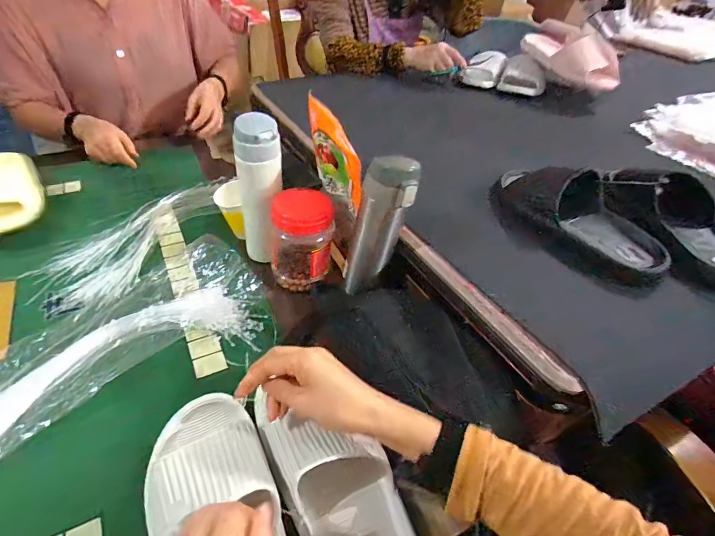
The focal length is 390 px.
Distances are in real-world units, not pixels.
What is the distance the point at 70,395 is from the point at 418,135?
97.4cm

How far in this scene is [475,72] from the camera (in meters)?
1.012

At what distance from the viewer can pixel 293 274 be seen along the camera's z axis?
1.993 ft

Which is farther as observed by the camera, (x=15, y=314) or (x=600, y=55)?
(x=600, y=55)

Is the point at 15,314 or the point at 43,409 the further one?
the point at 15,314

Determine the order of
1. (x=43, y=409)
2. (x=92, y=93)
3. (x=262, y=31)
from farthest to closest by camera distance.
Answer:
(x=262, y=31), (x=92, y=93), (x=43, y=409)

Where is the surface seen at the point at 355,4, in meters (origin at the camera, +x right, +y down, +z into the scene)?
(-0.009, -0.728, 1.082)

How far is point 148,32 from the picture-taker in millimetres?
860

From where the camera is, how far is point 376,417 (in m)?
0.338

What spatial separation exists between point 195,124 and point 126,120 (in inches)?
9.50

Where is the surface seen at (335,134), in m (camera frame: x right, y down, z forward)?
(-0.030, -0.178, 0.522)

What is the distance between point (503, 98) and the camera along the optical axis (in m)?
1.029

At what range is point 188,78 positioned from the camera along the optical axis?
0.960 metres

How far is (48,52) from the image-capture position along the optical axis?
79.6 centimetres

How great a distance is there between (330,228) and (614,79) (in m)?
0.793

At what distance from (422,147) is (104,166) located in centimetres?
79.0

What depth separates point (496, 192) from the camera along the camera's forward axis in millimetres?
648

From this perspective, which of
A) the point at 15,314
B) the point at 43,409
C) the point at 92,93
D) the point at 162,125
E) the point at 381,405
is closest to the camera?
the point at 381,405

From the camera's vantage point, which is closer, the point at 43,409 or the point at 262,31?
the point at 43,409

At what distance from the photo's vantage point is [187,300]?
1.670 ft

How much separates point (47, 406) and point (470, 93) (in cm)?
105.9

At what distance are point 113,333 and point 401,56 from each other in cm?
90.2

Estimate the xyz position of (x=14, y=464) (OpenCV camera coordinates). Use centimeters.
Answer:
(-34.3, 19.6, 37.5)
